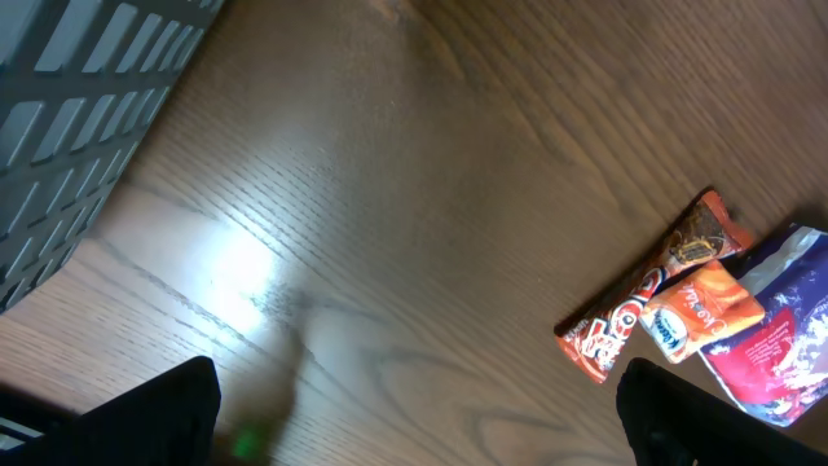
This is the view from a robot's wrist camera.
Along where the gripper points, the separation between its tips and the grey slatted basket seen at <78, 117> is 83 mm.
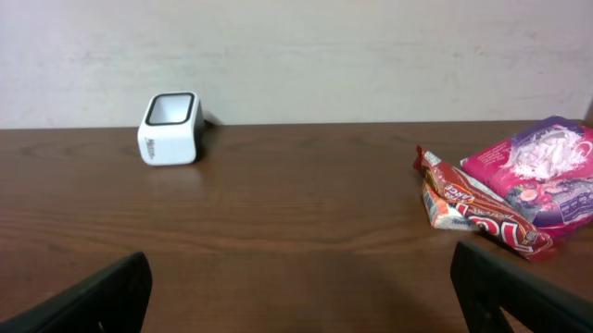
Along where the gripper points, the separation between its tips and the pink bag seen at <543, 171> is 225 mm.
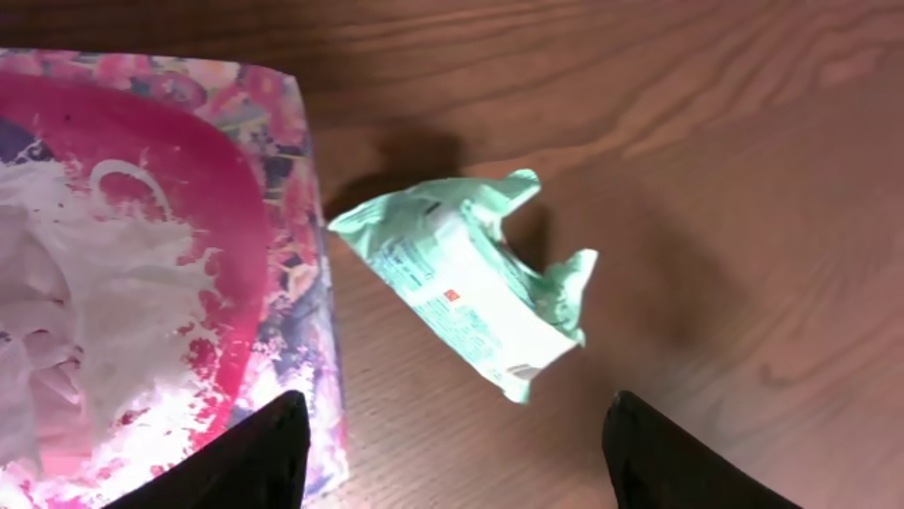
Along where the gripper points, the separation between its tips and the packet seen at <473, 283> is 77 mm.
